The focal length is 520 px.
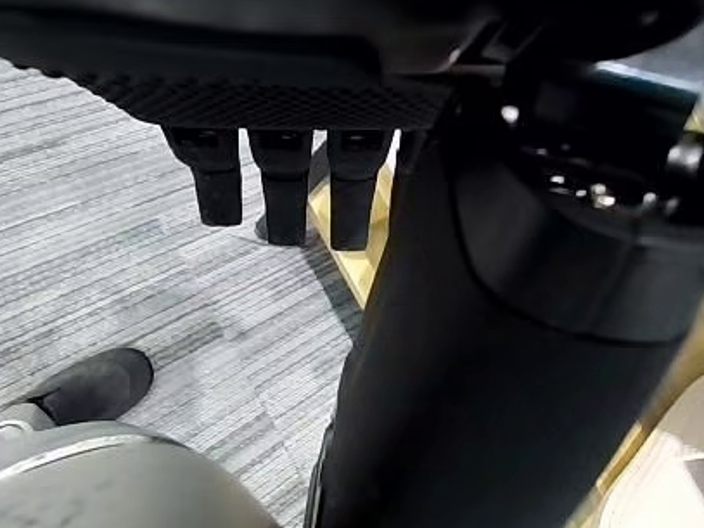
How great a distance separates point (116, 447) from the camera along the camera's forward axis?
0.090m

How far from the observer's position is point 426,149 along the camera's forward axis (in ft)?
0.187

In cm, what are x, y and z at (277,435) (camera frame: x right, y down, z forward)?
(-8.3, 18.7, 59.2)

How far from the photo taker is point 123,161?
56.4 centimetres

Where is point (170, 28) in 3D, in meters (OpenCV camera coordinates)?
(-0.018, -0.023, 0.051)

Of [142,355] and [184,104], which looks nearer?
[184,104]

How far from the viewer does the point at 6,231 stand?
512mm

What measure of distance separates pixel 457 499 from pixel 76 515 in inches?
2.07

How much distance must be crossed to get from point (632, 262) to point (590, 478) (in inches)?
1.19

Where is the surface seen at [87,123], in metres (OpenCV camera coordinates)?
(-0.286, -0.152, 0.553)

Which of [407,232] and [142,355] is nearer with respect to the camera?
[407,232]

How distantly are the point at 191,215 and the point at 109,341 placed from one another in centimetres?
15.7

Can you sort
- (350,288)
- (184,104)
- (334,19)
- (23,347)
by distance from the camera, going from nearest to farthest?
1. (334,19)
2. (184,104)
3. (23,347)
4. (350,288)

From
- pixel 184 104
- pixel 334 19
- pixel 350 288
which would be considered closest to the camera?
pixel 334 19

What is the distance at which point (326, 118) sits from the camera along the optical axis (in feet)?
0.280

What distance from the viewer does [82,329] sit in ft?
1.728

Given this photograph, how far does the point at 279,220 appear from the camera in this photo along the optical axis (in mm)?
189

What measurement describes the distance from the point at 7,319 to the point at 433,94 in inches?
21.96

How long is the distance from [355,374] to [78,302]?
0.538 meters

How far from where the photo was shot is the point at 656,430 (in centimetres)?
42.8

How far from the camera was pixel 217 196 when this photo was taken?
0.158m

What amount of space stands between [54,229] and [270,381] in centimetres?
27.8

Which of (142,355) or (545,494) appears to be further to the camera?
(142,355)
